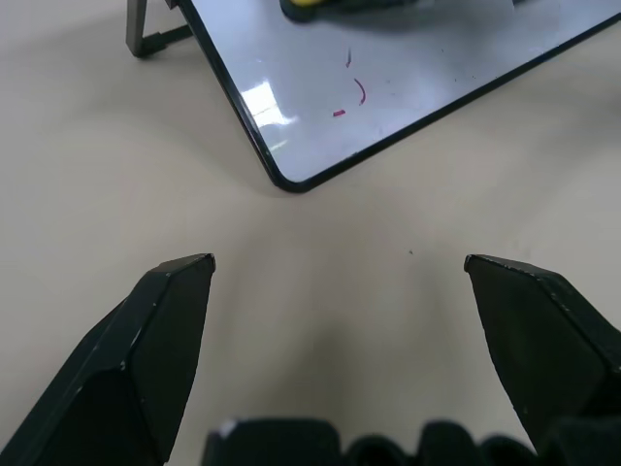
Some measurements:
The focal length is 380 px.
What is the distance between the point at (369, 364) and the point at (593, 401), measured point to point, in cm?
6.9 cm
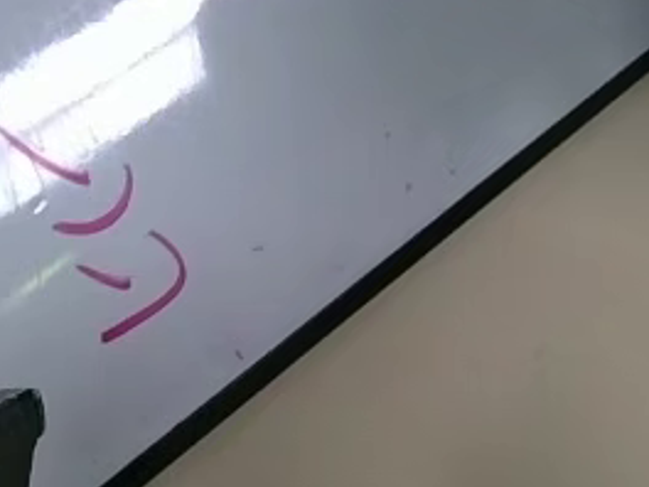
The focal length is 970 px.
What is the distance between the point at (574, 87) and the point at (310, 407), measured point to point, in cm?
10.7 cm
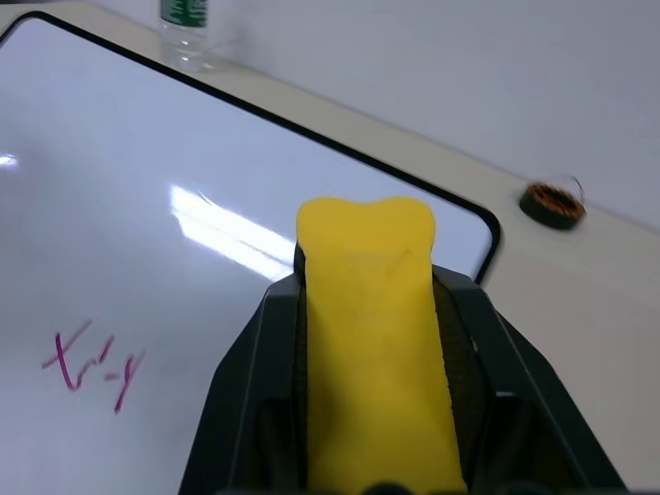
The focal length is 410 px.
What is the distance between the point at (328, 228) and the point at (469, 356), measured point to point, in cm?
4.4 cm
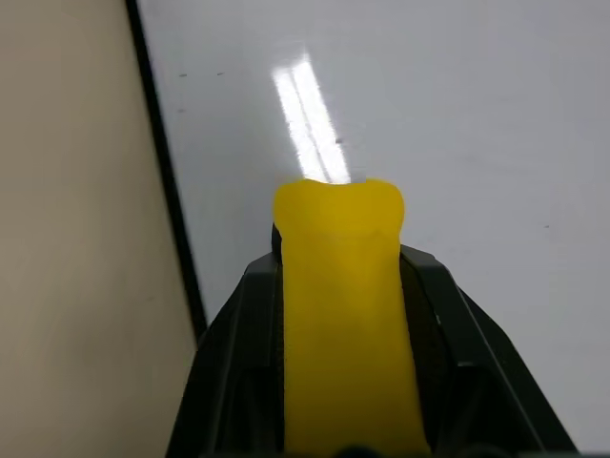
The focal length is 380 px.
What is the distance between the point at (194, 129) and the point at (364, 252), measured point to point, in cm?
7.5 cm
